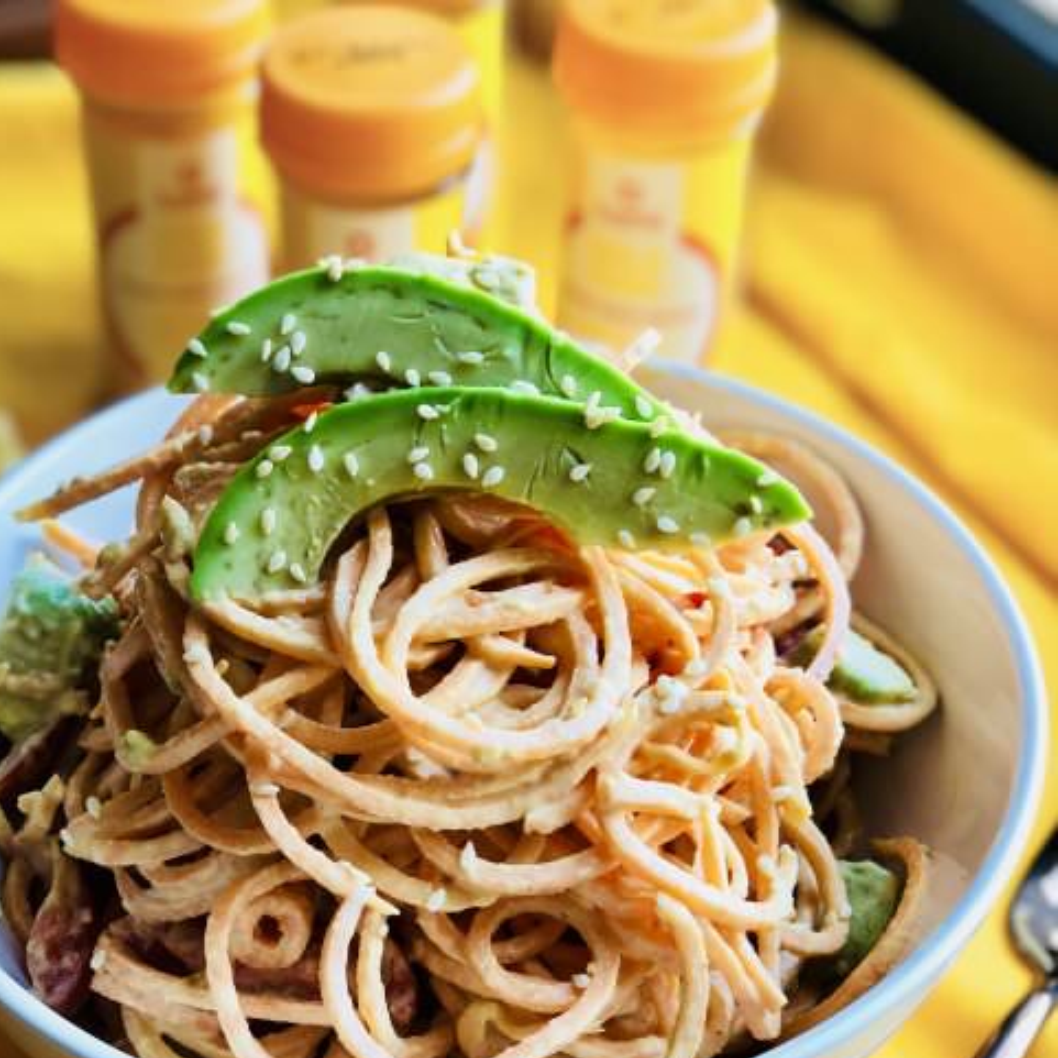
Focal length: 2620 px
Q1. Which one's further back, the avocado chunk near (474, 458) or the jar label near (652, 249)?
A1. jar label

Q2. Width of the jar label near (652, 249) please. Give it in meters.
A2. 0.043

Q3. The jar label near (652, 249) and the avocado chunk near (474, 458): distance? Give it in meters.
A3. 0.190

